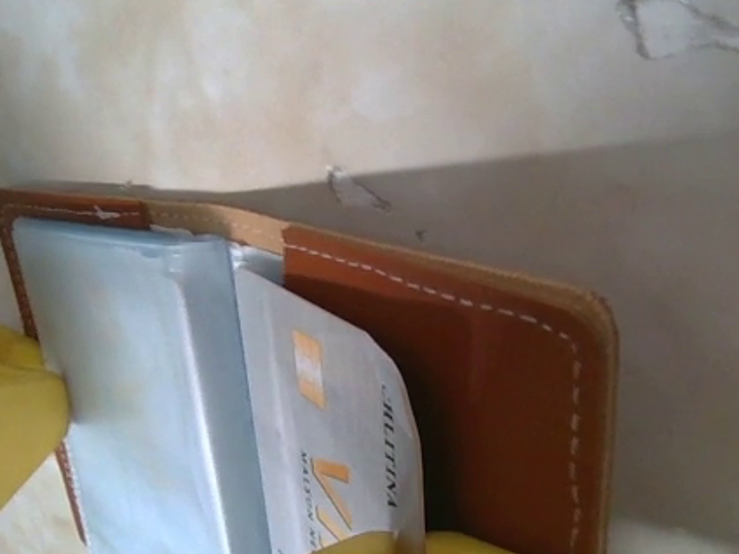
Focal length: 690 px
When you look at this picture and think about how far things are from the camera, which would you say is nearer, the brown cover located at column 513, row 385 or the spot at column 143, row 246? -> The brown cover located at column 513, row 385 is closest.
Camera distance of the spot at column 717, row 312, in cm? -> It's about 8.3 cm away.
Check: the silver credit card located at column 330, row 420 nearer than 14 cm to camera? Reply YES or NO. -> YES
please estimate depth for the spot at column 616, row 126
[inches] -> Somewhere near 3.3 in.
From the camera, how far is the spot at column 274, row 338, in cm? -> 11.7 cm.
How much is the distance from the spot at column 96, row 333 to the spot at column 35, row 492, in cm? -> Looks like 10.2 cm.
